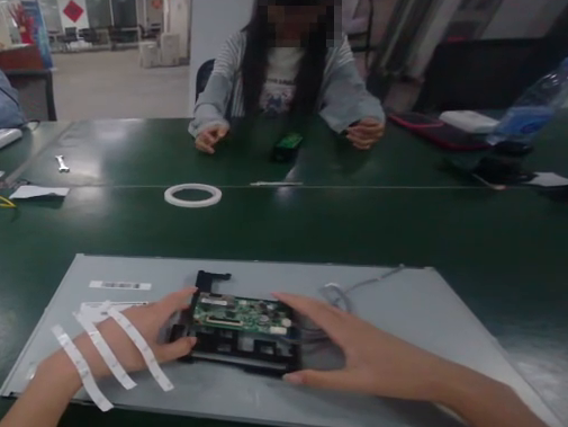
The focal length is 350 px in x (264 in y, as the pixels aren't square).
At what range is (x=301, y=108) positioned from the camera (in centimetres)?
138.1

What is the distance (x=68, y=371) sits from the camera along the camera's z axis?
0.680 feet

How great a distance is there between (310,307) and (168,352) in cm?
14.1

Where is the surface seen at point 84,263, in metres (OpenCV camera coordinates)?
(-0.250, 0.079, 0.408)

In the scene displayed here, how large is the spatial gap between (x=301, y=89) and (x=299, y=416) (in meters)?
1.315

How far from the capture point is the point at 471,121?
129.0 cm

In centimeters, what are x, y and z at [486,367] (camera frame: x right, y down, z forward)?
(17.4, 18.8, 38.8)

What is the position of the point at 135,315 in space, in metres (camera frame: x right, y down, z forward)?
(-0.121, 0.116, 0.277)

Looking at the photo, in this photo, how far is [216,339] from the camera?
0.332 m

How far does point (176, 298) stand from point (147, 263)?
0.145 m

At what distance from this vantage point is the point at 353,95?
4.257ft

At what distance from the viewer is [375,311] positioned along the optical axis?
17.08 inches

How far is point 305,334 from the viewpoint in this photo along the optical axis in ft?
1.222

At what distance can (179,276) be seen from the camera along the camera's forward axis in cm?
42.8

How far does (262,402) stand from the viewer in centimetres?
28.2
